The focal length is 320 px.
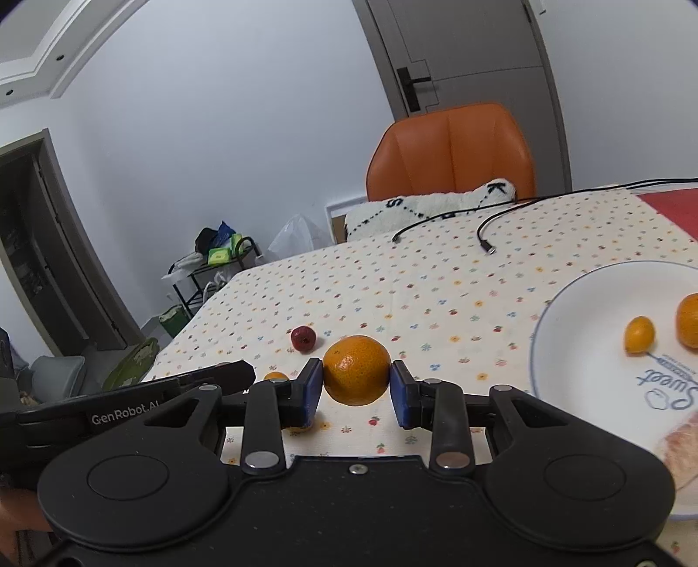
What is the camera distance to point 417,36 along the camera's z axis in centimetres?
122.2

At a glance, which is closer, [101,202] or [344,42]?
[344,42]

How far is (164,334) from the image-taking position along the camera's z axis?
7.632ft

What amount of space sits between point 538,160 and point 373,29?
1.081m

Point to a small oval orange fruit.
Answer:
[639, 334]

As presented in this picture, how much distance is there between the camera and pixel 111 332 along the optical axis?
2272 millimetres

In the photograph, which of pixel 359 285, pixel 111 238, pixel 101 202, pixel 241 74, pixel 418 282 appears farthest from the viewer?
pixel 111 238

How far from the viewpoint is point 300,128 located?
1574 millimetres

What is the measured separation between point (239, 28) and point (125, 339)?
259.9 cm

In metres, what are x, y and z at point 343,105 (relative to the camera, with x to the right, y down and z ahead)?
(-0.077, -0.935, 1.479)

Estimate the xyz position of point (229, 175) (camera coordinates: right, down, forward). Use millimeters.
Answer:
(-775, -672, 1760)

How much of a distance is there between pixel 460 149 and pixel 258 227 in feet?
4.656

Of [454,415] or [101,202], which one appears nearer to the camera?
[454,415]

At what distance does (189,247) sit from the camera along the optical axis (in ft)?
6.754

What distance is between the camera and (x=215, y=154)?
5.570 ft

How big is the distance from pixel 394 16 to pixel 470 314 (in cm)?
162.6

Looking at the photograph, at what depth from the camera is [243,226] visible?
1.917 m

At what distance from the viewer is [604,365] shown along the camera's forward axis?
0.170m
